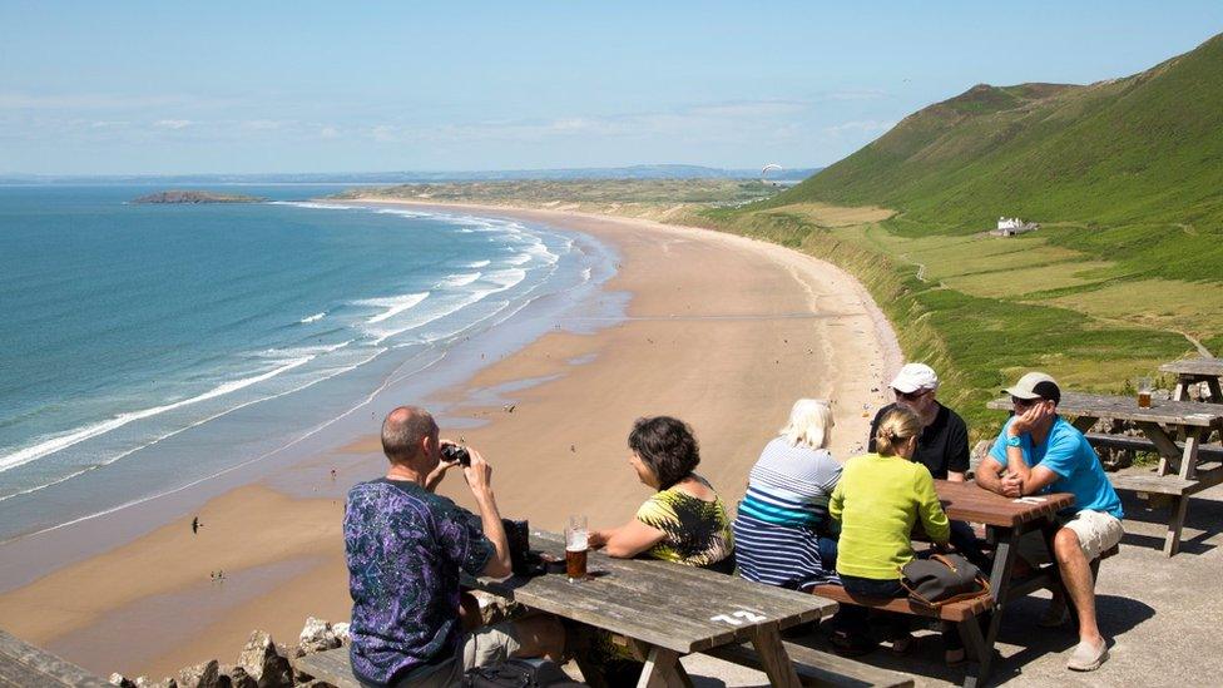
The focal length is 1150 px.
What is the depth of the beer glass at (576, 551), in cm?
500.0
